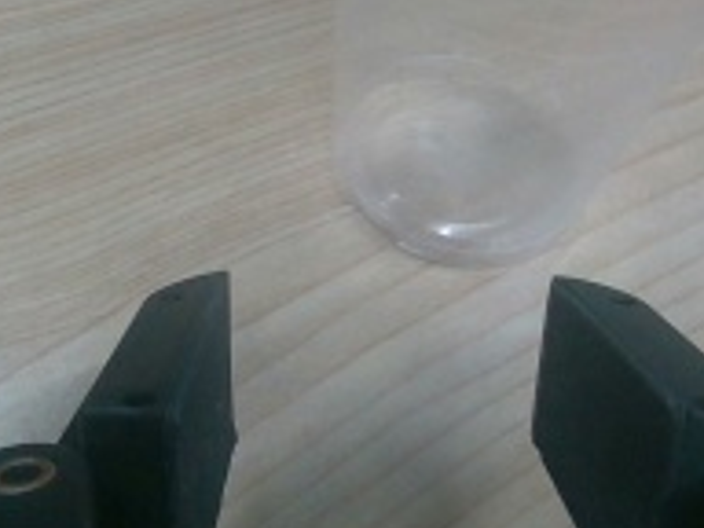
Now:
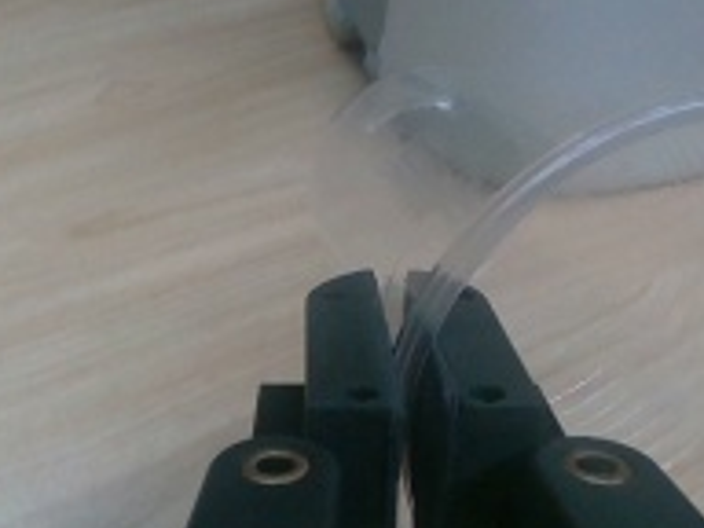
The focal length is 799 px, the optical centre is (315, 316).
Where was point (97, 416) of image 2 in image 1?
[46, 184]
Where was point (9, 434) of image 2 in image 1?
out of view
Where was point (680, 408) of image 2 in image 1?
out of view
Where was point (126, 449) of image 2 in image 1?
[85, 225]
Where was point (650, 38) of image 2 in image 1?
out of view
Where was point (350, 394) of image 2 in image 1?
on the gripper
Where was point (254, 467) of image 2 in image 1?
on the gripper
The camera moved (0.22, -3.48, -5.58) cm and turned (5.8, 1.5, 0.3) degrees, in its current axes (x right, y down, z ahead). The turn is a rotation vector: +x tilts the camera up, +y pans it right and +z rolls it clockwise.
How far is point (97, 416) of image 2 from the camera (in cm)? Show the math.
Match in image 1: (46, 184)
Lens distortion: small
With the camera's turn undone = (46, 184) rotated by (-5.8, -1.5, -0.3) degrees = (25, 267)
Parallax in y = 267 − 416 = -149 px
Pixels from centre = 267 − 316 = -49 px
Depth = (focal length × move down − pixels from centre × move ahead) / parallax = (799 × (-3.48) − (-49) × (-5.58)) / (-149) = (-2780.52 − 273.42) / (-149) = -3053.94 / (-149) = 20.5 cm
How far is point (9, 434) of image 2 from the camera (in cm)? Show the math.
Match in image 1: out of view, so can't triangulate
Estimated depth ≈ 19.7 cm
